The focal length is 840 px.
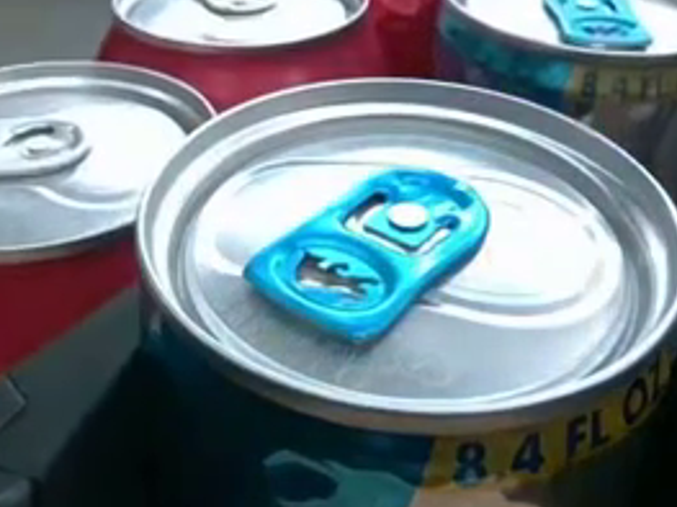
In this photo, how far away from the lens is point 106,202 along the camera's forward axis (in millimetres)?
112

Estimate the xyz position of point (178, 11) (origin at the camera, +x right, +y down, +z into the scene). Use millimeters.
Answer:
(-33, -50, 167)

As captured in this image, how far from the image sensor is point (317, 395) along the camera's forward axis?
0.217 feet

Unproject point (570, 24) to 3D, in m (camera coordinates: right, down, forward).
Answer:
(0.038, -0.037, 0.134)

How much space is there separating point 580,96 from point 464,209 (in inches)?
2.03

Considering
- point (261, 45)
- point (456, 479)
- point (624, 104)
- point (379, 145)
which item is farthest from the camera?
point (261, 45)

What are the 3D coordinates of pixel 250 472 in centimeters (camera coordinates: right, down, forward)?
(-0.8, 1.8, 7.3)

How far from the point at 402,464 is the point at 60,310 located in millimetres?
56

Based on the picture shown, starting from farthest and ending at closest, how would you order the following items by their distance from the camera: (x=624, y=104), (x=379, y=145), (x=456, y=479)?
(x=624, y=104)
(x=379, y=145)
(x=456, y=479)

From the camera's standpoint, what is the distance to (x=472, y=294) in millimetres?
79

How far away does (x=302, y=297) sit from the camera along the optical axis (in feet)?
0.247

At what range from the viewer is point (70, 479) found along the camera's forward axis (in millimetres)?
66

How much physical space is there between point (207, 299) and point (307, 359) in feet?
0.038

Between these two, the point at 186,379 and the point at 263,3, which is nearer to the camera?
the point at 186,379

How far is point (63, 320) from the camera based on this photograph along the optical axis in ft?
0.351

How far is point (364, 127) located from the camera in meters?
0.099

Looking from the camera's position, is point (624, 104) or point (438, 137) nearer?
point (438, 137)

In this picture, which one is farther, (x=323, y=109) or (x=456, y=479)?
(x=323, y=109)

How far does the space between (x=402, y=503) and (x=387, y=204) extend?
3.0 centimetres

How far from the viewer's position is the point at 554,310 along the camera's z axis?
0.254 ft

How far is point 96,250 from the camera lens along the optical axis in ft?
0.350

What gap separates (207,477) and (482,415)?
0.087 feet

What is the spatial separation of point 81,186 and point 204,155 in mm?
31
